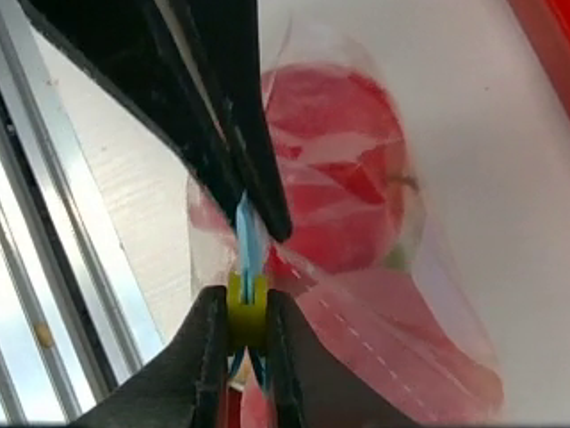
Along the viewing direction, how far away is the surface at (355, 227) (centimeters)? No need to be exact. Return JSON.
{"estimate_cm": 18}
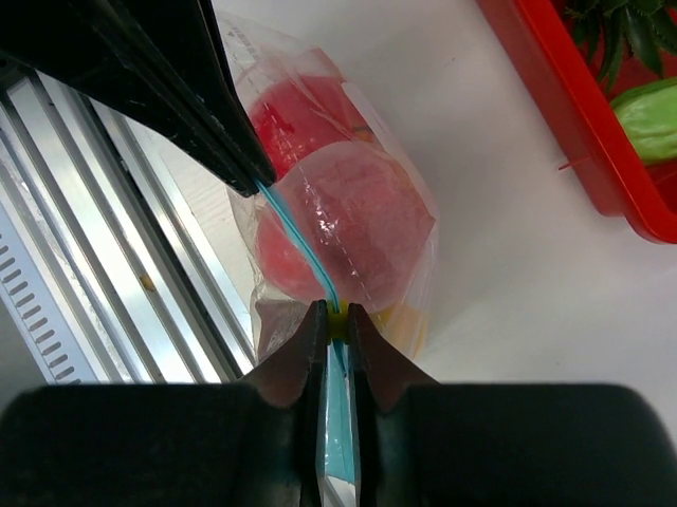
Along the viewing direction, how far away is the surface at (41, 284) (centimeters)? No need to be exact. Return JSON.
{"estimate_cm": 32}
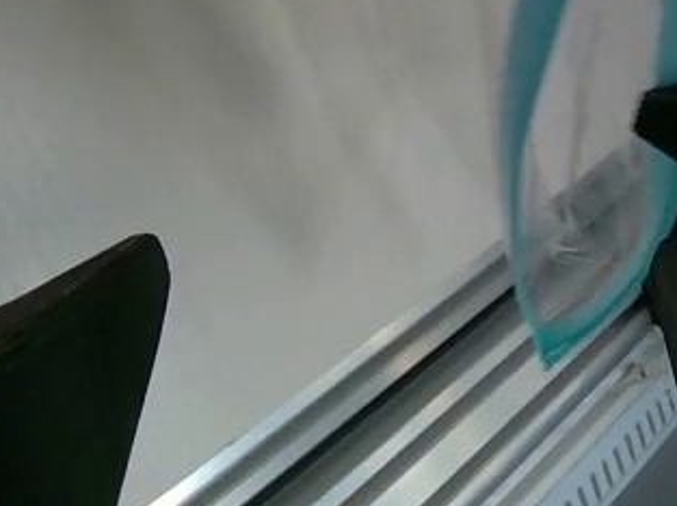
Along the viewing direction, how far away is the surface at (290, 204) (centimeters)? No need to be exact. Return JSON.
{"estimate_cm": 34}
